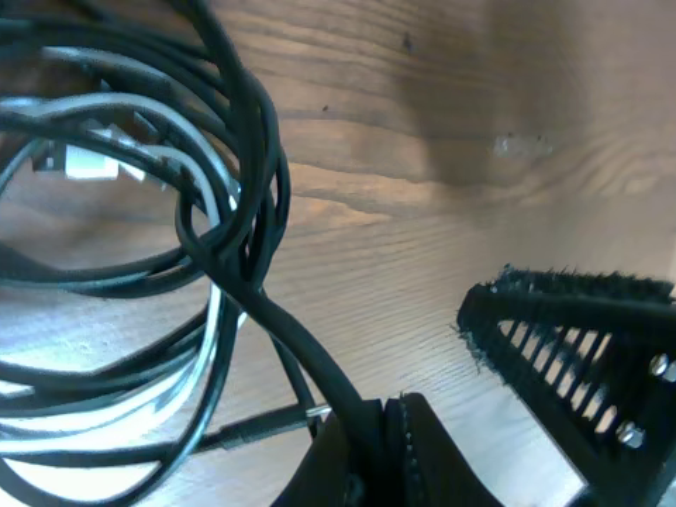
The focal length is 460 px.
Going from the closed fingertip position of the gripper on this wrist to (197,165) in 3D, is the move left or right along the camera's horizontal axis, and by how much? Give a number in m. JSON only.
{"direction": "left", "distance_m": 0.055}

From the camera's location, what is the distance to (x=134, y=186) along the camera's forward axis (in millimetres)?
174

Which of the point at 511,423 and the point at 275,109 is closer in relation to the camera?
the point at 275,109

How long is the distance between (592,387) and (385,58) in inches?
7.16

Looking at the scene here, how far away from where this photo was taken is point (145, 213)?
0.586 feet

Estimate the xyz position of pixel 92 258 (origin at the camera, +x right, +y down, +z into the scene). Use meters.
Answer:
(-0.088, 0.002, 0.171)

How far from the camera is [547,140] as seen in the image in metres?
0.355

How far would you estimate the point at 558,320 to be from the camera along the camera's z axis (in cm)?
13.3

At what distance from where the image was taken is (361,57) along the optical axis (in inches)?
8.76

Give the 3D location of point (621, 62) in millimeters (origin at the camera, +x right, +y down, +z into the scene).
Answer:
(269, -181, 409)

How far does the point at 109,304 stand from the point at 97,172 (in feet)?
0.166

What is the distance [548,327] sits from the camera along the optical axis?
0.136 metres

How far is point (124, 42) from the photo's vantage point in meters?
0.150

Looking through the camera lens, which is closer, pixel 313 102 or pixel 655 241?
pixel 313 102

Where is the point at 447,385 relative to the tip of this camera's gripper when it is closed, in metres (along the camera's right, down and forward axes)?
(0.077, 0.067, 0.250)

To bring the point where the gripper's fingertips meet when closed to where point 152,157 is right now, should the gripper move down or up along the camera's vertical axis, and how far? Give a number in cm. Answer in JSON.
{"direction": "up", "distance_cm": 6.6}

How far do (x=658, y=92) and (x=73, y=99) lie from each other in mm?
578

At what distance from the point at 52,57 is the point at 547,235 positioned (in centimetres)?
37.0

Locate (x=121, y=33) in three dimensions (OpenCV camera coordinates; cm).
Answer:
(-6.9, -7.0, 15.1)

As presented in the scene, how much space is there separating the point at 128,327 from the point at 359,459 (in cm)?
13.9

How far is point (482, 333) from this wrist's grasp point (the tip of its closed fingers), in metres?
0.068

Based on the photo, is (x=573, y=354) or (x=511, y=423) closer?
(x=573, y=354)

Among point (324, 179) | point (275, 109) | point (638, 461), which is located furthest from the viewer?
point (324, 179)

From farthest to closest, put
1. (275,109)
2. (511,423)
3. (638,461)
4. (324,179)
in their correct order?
(511,423), (324,179), (275,109), (638,461)

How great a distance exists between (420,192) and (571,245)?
23.9cm

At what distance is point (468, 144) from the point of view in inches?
11.48

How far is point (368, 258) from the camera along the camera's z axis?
0.850 ft
